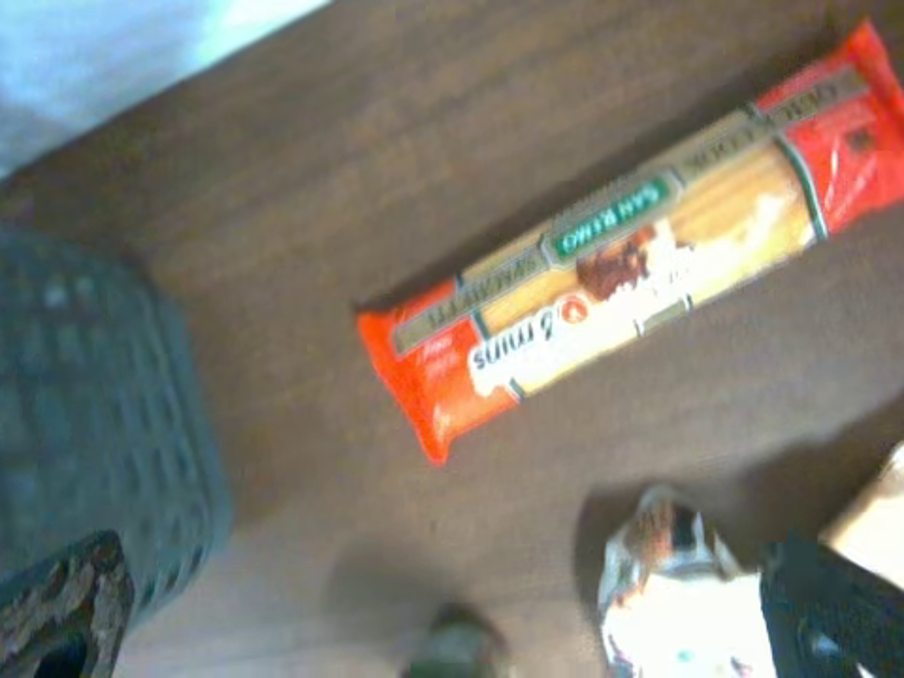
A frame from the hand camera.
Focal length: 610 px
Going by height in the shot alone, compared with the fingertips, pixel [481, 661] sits lower.
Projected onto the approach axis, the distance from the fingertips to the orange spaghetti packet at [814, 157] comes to 0.243 meters.
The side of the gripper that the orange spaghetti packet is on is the right.
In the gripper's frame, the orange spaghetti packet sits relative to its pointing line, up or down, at 0.027 meters up.
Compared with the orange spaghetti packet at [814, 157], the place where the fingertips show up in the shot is lower.
